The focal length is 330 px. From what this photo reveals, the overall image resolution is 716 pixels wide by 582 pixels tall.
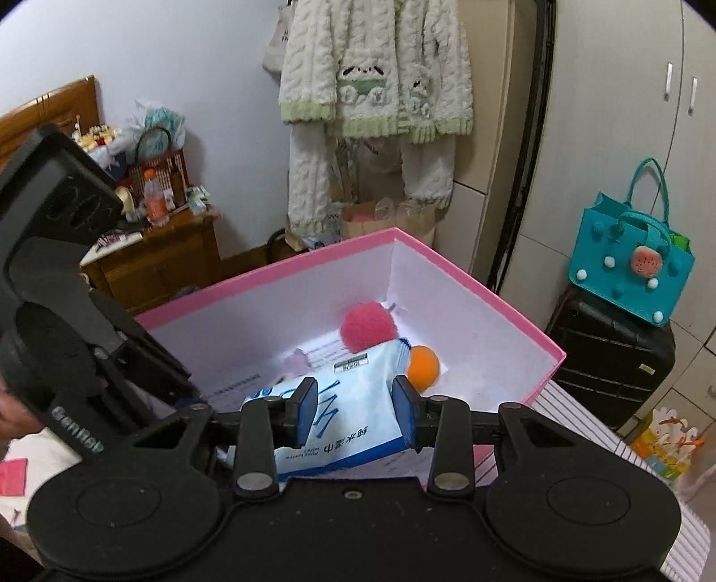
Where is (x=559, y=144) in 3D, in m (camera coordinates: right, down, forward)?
(0.539, -0.434, 0.663)

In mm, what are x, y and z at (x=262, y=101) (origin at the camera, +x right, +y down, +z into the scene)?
(-364, -850, 1127)

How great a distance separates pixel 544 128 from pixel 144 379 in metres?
0.958

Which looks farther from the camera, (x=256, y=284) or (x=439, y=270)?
(x=439, y=270)

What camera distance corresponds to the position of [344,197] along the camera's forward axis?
54.31 inches

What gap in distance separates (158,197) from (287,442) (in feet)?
3.309

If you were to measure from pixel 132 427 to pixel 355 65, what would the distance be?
0.832 m

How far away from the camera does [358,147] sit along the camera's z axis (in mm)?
1248

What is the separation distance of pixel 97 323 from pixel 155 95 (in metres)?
1.217

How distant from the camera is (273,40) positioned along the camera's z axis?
945mm

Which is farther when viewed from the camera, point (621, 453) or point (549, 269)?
point (549, 269)

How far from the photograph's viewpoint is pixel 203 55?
86.8 cm

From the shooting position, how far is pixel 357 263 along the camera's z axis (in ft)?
1.057

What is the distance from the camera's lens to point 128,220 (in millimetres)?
846

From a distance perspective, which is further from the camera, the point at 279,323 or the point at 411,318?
the point at 411,318

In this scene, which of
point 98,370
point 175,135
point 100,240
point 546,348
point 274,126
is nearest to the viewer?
point 98,370

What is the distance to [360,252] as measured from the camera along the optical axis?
12.47 inches

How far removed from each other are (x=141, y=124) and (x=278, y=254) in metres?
0.906

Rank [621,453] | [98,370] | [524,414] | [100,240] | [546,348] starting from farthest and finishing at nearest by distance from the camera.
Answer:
[100,240] → [621,453] → [546,348] → [98,370] → [524,414]

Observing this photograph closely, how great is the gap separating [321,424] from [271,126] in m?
1.390

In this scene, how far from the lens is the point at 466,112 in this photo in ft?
2.609

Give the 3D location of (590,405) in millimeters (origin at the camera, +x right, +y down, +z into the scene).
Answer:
(636, 251, 698)

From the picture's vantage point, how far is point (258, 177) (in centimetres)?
132.3
